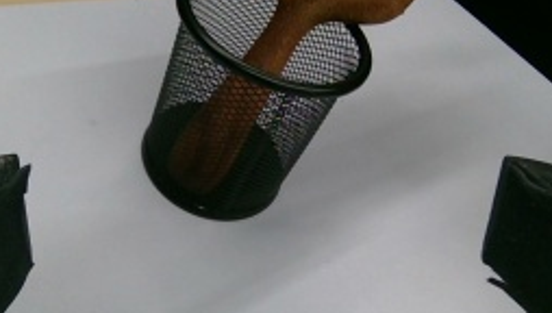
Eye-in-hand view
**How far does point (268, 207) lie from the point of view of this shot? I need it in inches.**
roughly 10.5in

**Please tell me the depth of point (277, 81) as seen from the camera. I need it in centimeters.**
roughly 18.0cm

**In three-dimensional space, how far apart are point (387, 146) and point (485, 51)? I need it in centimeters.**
roughly 24.5cm

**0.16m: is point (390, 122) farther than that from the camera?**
yes

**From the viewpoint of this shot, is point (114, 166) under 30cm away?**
yes

